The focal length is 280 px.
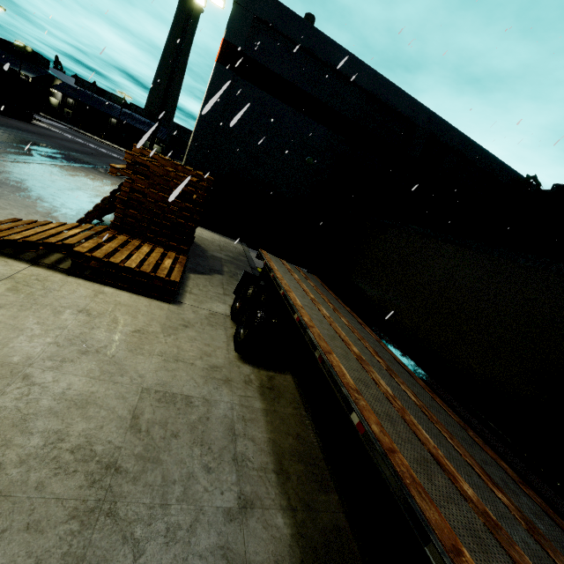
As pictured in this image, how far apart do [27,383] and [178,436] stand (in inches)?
67.9

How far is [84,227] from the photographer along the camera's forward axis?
6469 mm

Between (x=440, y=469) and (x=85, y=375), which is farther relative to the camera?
(x=85, y=375)

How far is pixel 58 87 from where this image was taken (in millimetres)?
61219

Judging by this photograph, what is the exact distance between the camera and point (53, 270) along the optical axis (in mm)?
5340

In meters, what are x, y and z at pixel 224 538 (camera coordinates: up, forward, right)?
(-2.28, 2.50, -0.51)

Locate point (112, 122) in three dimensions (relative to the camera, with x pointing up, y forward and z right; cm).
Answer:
(3899, 6912, -4158)

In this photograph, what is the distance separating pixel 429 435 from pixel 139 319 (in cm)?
468

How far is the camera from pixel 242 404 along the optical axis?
4.16 m

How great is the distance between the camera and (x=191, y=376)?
4246 millimetres

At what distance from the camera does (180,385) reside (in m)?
3.98

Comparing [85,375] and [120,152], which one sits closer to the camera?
[85,375]

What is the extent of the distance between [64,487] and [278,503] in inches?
78.5

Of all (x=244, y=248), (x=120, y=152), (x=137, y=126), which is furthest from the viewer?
(x=137, y=126)

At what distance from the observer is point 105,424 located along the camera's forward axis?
3.02 meters

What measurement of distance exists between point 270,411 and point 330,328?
5.13ft

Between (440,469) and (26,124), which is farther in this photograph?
(26,124)

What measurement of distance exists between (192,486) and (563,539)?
3.28 metres

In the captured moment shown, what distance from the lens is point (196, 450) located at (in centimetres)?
317

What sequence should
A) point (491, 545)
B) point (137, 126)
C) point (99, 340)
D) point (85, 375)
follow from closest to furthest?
point (491, 545) < point (85, 375) < point (99, 340) < point (137, 126)

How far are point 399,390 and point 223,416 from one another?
233cm

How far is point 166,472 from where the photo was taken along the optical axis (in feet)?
9.25

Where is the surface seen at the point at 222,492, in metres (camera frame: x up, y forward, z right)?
(-2.14, 2.87, -0.61)
